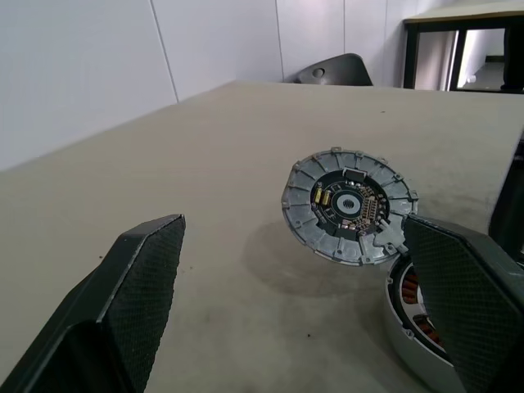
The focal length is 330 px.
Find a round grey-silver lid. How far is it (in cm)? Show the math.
Location: (346, 204)
Edge pixels: (335, 261), (361, 152)
Apparent size = √((361 - 335)² + (261 - 152)²) = 112 px
Physical size ≈ 6.8 cm
Distance = focal length · physical size / apparent size = 330 · 6.8 / 112 = 20.0 cm
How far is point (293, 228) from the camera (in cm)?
19.6
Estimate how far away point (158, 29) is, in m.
0.65
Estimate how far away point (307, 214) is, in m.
0.20
